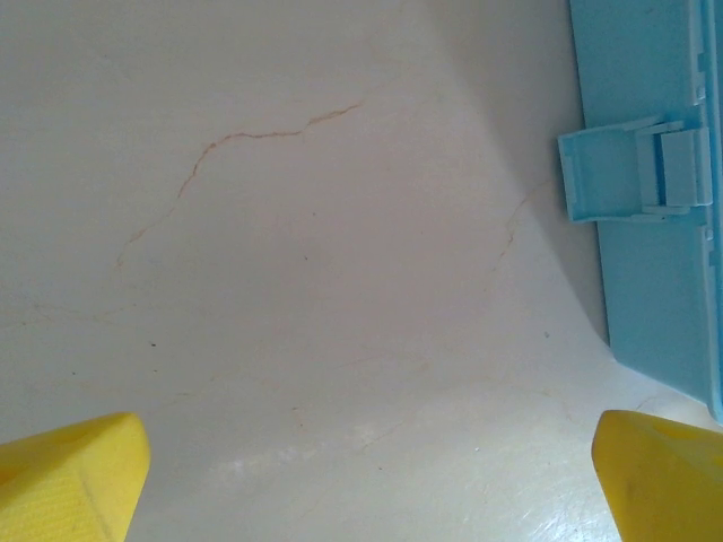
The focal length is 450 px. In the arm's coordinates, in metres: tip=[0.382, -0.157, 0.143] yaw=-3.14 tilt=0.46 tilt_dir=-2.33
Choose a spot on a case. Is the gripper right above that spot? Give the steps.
Case: pixel (654, 282)
Where the gripper would land: (285, 315)
Offset right in the picture ≈ 0.179 m
Offset up in the picture ≈ 0.010 m
Picture right, in the arm's axes = (cos(yaw), sin(yaw)) = (cos(-3.14), sin(-3.14)) = (-1.000, -0.002)
Picture up, in the arm's axes = (-sin(yaw), cos(yaw)) = (0.002, -1.000)
Move = offset right × picture right + offset up × picture up = 0.179 × (-1.000, -0.002) + 0.010 × (0.002, -1.000) = (-0.179, -0.010) m
Target = tip + move = (0.382, -0.157) + (-0.179, -0.010) = (0.203, -0.167) m
Distance to move = √((-0.179)² + (-0.010)²) = 0.179 m
Lined up (within 0.02 m)? 0.179 ≥ 0.02, so no
